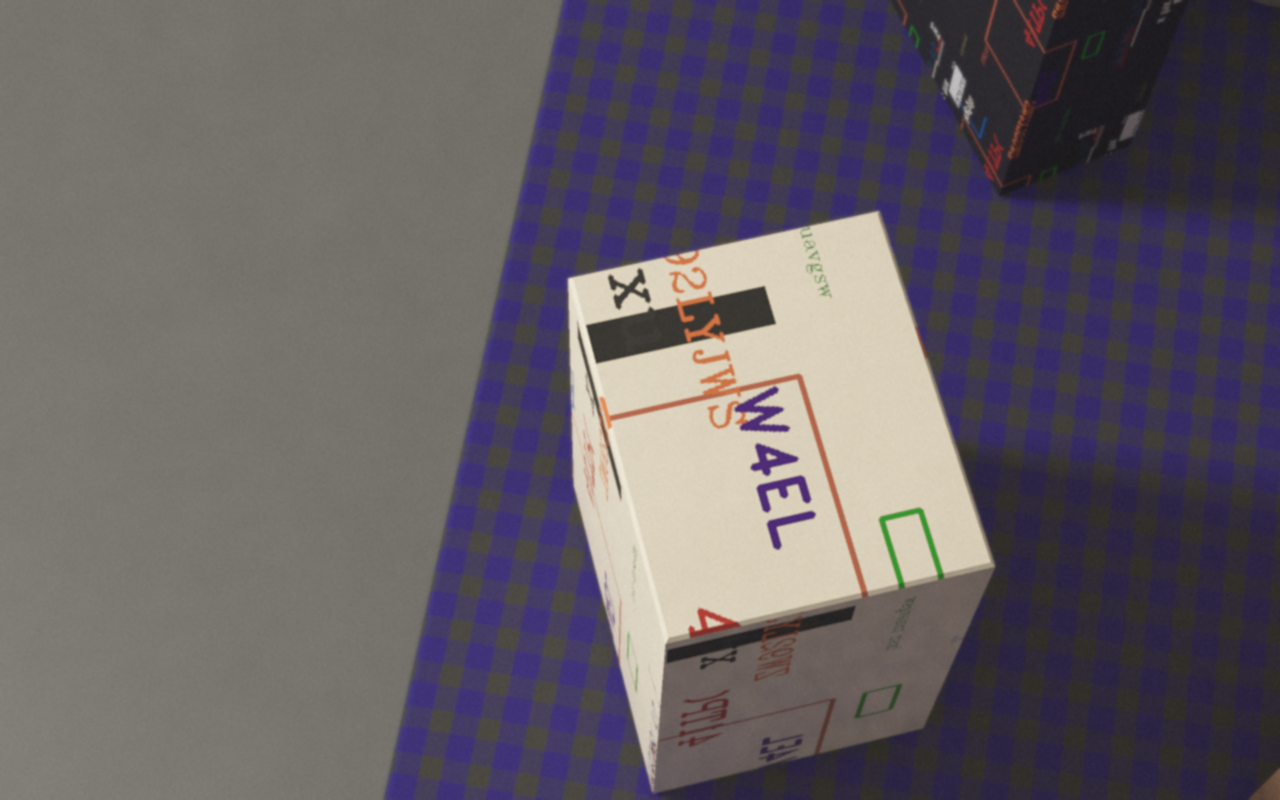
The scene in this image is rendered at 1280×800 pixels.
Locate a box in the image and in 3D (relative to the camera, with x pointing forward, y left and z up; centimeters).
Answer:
[770, 498], at (46.5, -2.5, -1.9)

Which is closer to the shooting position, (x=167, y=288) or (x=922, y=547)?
(x=922, y=547)

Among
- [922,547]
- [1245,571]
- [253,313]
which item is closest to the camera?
[922,547]

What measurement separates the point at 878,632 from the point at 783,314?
2.61 inches

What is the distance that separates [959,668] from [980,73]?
0.485 feet

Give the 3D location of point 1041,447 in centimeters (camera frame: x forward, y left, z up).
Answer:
(59.4, -9.9, -1.2)

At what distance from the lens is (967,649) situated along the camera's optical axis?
1.879 feet

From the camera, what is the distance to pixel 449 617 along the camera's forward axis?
1.883 ft

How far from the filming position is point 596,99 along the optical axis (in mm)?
631

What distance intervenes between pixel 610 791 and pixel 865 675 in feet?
0.262

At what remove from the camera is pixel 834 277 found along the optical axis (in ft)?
1.588

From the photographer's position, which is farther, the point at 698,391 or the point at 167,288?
the point at 167,288

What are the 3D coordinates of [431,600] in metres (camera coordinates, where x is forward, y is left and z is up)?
(0.577, 0.050, -0.048)

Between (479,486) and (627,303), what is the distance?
0.119 m

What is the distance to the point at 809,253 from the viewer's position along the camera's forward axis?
1.595 feet

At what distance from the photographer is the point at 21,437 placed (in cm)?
149.4

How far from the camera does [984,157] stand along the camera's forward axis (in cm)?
62.0

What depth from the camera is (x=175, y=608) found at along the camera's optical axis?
1.451 metres
